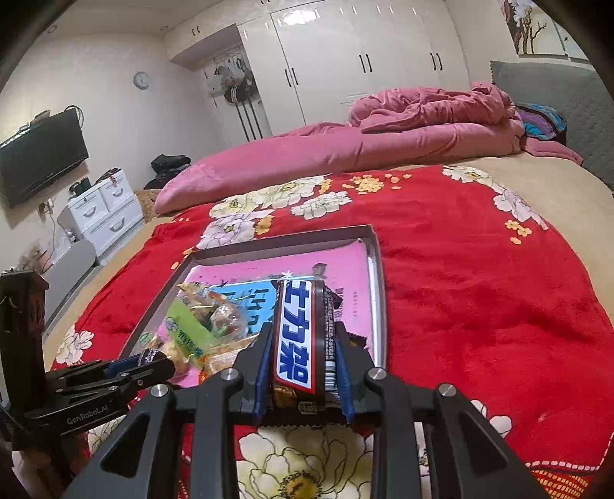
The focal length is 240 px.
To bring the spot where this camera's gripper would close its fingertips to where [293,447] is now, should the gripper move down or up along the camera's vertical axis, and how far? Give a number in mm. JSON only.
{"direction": "down", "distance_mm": 100}

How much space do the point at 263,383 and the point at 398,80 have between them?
277.4 cm

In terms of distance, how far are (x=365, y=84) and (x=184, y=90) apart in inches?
87.97

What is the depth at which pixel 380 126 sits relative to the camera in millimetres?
552

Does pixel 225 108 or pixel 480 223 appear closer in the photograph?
pixel 480 223

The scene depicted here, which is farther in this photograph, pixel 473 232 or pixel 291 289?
pixel 473 232

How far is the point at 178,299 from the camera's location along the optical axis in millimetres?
236

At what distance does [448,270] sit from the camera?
0.219m

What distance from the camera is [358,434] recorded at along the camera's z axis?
137mm

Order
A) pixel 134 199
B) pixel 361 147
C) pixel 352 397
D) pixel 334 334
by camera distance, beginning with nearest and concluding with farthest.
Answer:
1. pixel 352 397
2. pixel 334 334
3. pixel 361 147
4. pixel 134 199

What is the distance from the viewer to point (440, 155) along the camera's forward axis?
1.785 feet

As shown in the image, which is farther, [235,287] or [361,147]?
[361,147]

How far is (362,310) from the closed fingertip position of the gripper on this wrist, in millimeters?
111

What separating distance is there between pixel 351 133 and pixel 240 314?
0.603m

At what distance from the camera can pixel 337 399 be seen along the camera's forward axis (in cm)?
8.7

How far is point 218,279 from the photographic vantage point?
0.338 meters

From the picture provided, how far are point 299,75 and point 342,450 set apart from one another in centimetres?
277.1

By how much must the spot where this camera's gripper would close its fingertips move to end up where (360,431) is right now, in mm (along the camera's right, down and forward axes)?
(39, 82, 9)

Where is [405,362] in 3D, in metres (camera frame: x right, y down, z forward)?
(0.082, 0.077, 0.169)

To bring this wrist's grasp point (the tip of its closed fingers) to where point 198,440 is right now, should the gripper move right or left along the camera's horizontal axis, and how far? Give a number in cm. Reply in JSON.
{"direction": "left", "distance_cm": 3.0}

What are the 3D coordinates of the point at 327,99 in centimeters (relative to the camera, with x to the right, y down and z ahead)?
(24.4, -178.3, 201.7)

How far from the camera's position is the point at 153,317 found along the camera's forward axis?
0.931 feet

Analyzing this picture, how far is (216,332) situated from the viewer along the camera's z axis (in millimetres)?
214

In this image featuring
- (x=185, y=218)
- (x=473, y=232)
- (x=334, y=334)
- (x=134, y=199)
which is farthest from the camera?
(x=134, y=199)

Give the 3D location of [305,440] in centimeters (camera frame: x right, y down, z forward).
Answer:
(0.1, 13.1, 14.6)

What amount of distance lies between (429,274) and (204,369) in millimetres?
243

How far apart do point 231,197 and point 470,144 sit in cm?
74.6
